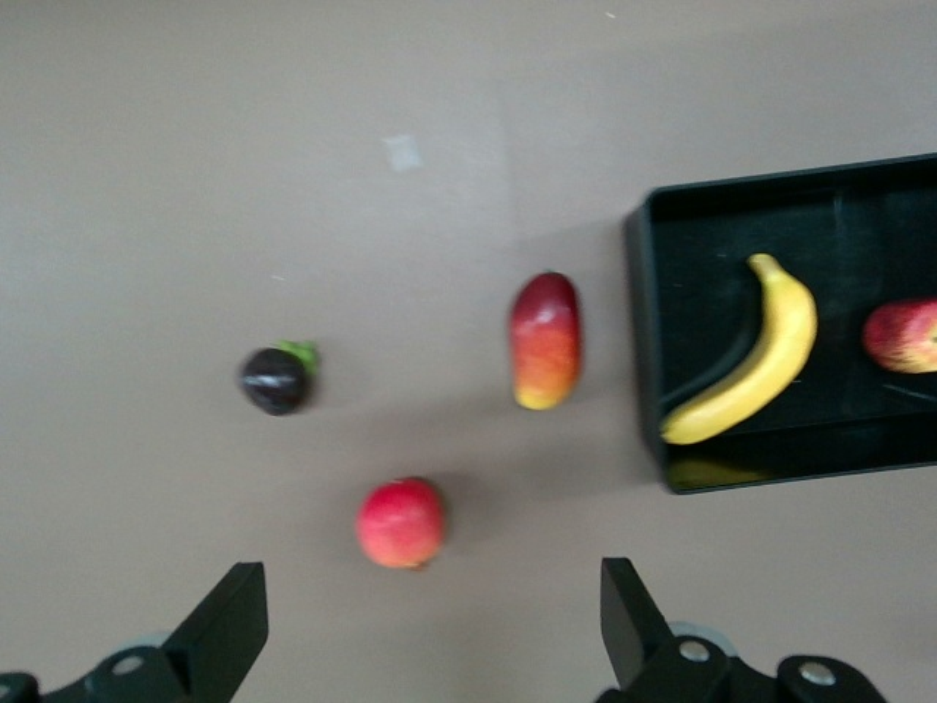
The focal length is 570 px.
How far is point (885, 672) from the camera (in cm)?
58.9
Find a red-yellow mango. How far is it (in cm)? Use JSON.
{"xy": [546, 340], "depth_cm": 47.9}
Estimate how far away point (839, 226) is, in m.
0.513
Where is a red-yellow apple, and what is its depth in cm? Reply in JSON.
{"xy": [904, 334], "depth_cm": 47.7}
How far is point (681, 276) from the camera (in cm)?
52.3
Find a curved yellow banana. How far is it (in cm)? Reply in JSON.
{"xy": [754, 359], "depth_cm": 51.9}
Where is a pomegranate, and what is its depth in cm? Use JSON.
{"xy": [401, 523], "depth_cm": 49.3}
